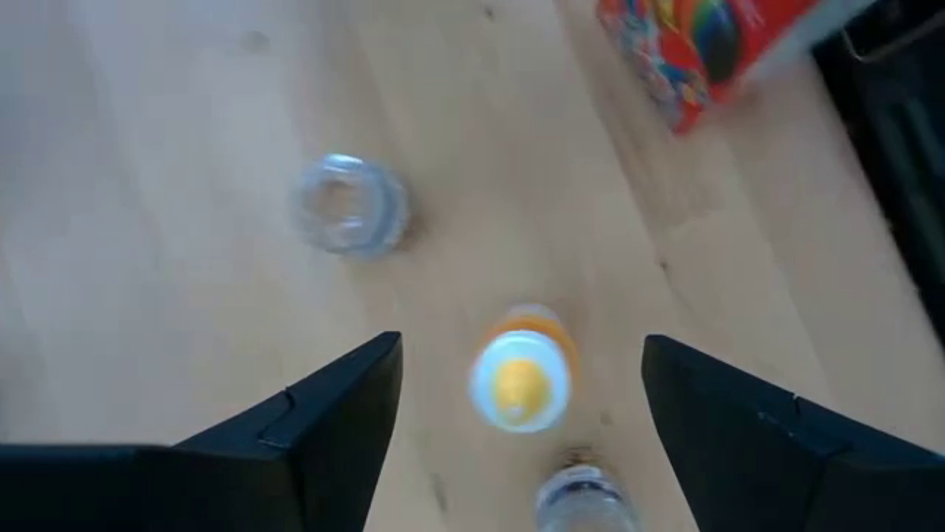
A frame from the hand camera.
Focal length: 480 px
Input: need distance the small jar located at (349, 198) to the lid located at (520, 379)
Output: 9.9 cm
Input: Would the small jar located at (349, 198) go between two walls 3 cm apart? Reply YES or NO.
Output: NO
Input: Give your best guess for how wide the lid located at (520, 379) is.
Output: 2.8 cm
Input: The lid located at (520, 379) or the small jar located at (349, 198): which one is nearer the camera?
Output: the lid
